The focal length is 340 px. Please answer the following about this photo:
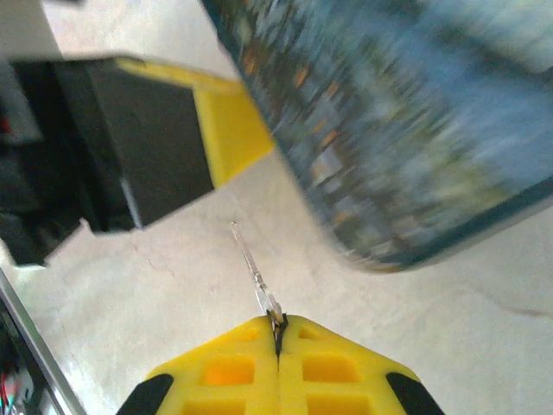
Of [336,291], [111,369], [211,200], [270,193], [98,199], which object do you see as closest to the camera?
[98,199]

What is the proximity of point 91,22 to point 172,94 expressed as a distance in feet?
1.073

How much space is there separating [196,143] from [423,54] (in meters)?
0.073

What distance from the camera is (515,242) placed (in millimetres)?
127

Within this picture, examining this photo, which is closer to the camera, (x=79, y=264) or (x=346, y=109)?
(x=346, y=109)

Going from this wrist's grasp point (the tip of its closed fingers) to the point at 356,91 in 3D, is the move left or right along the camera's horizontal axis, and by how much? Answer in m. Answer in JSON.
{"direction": "right", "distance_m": 0.020}

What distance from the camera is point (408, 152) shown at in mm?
79

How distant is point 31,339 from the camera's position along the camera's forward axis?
35.6 centimetres

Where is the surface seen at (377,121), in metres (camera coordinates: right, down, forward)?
(0.026, -0.021, 0.083)

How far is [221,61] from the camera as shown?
0.229m

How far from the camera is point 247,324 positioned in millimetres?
85

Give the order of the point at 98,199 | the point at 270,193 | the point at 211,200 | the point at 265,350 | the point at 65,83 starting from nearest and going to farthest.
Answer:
the point at 265,350, the point at 65,83, the point at 98,199, the point at 270,193, the point at 211,200

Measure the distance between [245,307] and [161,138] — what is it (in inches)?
4.60

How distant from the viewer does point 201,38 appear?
0.799 ft

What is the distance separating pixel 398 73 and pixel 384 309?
0.349 feet

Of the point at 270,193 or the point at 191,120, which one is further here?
the point at 270,193

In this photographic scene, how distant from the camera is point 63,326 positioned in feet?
1.047

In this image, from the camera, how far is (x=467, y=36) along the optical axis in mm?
76

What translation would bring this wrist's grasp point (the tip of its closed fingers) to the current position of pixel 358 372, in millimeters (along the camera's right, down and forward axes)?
(15, -4, -28)

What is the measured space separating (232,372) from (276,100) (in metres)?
0.076

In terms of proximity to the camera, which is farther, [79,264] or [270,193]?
[79,264]

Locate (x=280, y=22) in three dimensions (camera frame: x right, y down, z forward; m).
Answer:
(0.002, -0.056, 0.101)

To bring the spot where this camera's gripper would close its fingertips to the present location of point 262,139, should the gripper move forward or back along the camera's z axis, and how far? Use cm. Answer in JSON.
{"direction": "forward", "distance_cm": 3.6}

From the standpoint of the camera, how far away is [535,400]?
0.391ft

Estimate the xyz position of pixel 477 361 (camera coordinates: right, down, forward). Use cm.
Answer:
(7.9, 5.9, 13.0)

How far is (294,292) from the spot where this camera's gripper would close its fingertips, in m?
0.088
